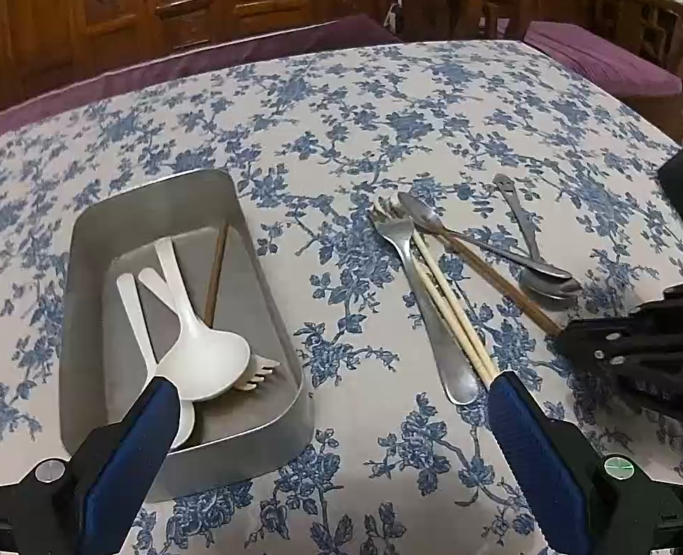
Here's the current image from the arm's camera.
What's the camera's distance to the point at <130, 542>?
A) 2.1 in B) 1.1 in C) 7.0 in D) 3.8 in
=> C
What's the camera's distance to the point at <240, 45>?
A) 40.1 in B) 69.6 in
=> A
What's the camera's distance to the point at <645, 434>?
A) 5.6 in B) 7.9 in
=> B
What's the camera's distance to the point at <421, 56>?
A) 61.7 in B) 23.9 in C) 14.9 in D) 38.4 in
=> B
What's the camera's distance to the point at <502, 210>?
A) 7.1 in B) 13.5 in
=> B
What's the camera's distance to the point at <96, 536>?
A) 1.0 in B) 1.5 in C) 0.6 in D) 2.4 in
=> D
